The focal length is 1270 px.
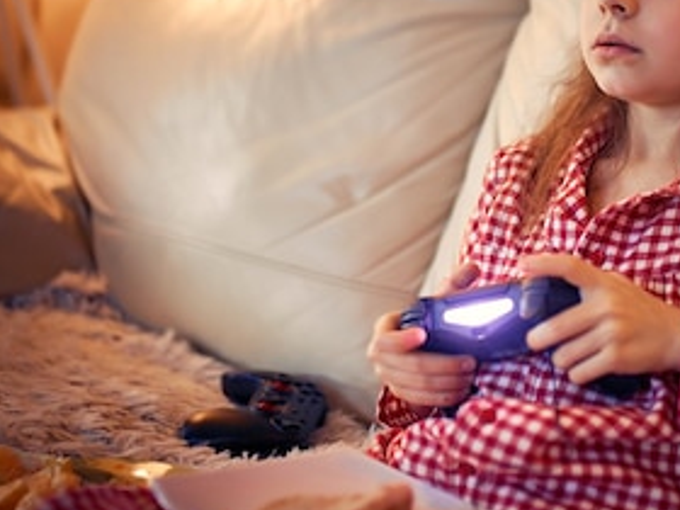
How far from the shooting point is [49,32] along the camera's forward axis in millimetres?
2685

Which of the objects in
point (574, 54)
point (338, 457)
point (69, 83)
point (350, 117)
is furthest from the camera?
point (69, 83)

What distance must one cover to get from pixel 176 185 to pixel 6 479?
668 millimetres

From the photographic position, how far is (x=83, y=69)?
6.70 ft

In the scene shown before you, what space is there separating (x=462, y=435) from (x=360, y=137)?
1.98ft

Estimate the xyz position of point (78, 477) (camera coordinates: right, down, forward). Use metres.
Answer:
(-0.23, 0.20, 1.18)

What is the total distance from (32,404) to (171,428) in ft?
0.50

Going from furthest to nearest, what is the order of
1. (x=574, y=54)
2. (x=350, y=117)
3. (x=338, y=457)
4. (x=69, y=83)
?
(x=69, y=83) → (x=350, y=117) → (x=574, y=54) → (x=338, y=457)

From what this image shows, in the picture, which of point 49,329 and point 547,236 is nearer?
point 547,236

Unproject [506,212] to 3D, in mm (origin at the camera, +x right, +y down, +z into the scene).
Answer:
(166, -42, 1260)

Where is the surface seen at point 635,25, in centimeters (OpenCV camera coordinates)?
(26, -21, 111)

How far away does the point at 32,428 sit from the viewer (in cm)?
135

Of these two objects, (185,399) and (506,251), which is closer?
(506,251)

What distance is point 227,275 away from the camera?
5.52 ft

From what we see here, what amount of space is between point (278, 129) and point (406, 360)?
593 millimetres

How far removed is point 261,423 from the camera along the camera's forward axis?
134cm

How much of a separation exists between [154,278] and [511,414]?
87 cm

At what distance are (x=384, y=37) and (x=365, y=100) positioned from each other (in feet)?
0.28

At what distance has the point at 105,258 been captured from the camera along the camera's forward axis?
1910 mm

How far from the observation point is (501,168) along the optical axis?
1.31m

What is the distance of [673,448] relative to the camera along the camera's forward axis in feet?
3.33

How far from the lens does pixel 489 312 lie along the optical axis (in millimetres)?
1056

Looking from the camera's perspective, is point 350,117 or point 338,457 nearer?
point 338,457
